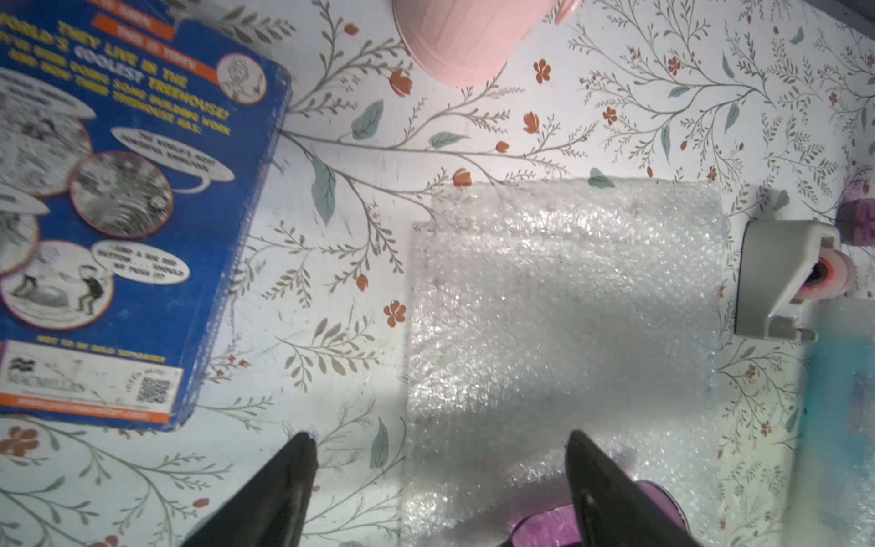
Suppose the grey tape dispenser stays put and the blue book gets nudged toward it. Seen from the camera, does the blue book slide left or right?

right

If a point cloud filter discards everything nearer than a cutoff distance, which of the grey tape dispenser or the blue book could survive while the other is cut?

the grey tape dispenser

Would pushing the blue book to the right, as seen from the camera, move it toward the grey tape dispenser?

yes

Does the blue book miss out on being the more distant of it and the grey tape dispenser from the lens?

yes

